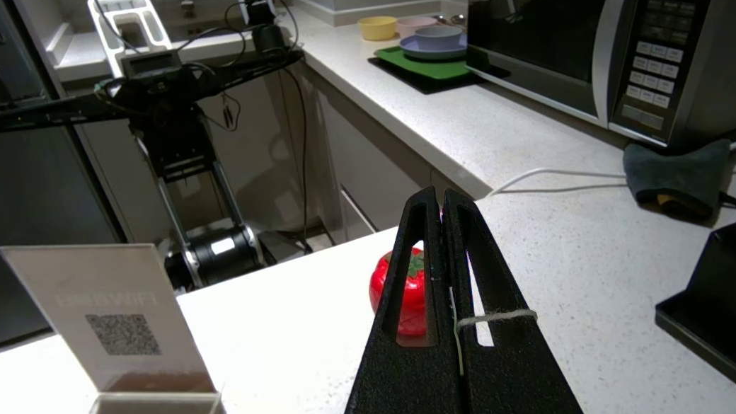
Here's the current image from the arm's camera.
Question: Say whether the QR sign @ [117, 321] is located less than 76 cm from the camera that shot this. (Y/N)
Answer: Y

Question: Depth reading at the point at [8, 219]? In centimetres, please. Use a full sentence.
Answer: The distance between the camera and the point at [8, 219] comes out to 150.1 cm.

Question: I want to know how far the point at [565, 44] is from the camera. In centimetres, please. Use a full sentence.
Answer: In this image, the depth of the point at [565, 44] is roughly 68.5 cm.

Question: Work out which of the point at [676, 240] and the point at [282, 154] is closer to the camera. Use a full sentence.
Answer: Out of the point at [676, 240] and the point at [282, 154], closest to the camera is the point at [676, 240].

Question: is the point at [375, 248] nearer to camera compared to the point at [209, 26]
(Y/N)
Answer: Y

Question: So how far away from us is the point at [217, 211] in this picture? In centimetres, please. Use a full sentence.
Answer: The distance from the camera to the point at [217, 211] is 175.1 cm.

